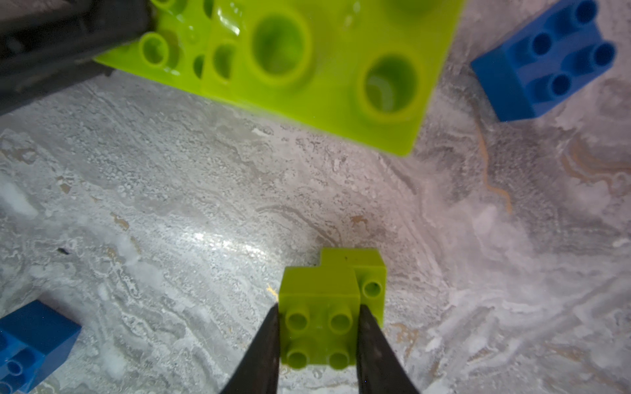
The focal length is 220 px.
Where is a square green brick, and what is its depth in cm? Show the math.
Location: (318, 294)
Opposite edges: (279, 316), (358, 318)
Size in the image = √((358 - 279)² + (318 - 316)²) = 79 px
Actual size ≈ 3.0 cm
Distance from the camera = focal length · actual size / size in the image = 220 · 3.0 / 79 = 8.4 cm
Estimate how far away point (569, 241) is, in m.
0.119
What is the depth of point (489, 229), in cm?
11.9
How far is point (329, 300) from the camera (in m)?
0.085
